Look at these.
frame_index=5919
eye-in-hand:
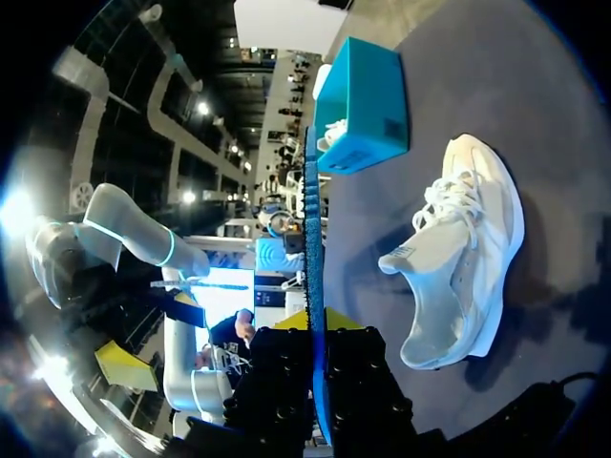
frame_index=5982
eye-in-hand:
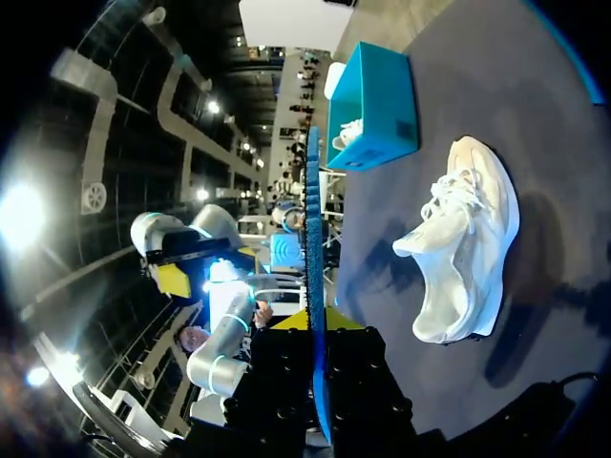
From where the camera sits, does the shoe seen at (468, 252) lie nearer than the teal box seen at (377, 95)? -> Yes
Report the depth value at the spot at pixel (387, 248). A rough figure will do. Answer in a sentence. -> The depth of the spot at pixel (387, 248) is 0.5 m.
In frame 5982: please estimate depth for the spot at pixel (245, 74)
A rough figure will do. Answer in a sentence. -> From the look of it, the spot at pixel (245, 74) is 5.5 m from the camera.
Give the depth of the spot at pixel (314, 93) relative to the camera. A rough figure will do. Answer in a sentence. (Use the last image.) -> The distance from the camera to the spot at pixel (314, 93) comes out to 6.2 m.
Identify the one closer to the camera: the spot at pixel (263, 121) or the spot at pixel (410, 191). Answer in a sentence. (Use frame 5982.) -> Of the spot at pixel (263, 121) and the spot at pixel (410, 191), the camera is closer to the spot at pixel (410, 191).
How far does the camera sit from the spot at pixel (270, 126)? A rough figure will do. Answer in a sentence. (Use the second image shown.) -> Seen from the camera, the spot at pixel (270, 126) lies at a depth of 6.9 m.
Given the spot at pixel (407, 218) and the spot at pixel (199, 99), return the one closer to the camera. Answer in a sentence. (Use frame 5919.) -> Between the spot at pixel (199, 99) and the spot at pixel (407, 218), the nearer to the camera turns out to be the spot at pixel (407, 218).
